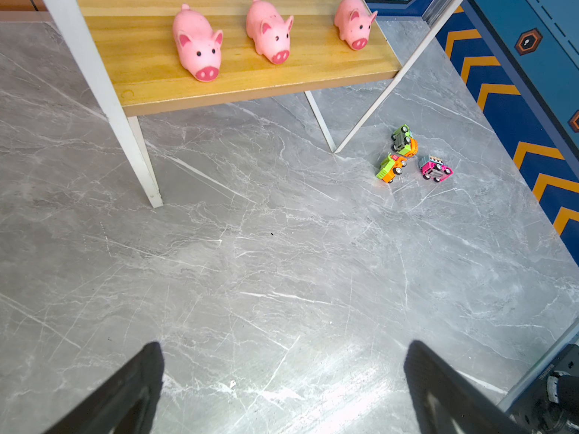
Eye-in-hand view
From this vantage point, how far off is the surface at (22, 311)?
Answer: 24.4 cm
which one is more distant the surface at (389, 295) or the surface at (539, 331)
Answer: The surface at (539, 331)
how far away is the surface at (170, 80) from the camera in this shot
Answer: 18.7 cm
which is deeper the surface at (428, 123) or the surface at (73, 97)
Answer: The surface at (428, 123)
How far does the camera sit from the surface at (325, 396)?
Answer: 30.6 cm
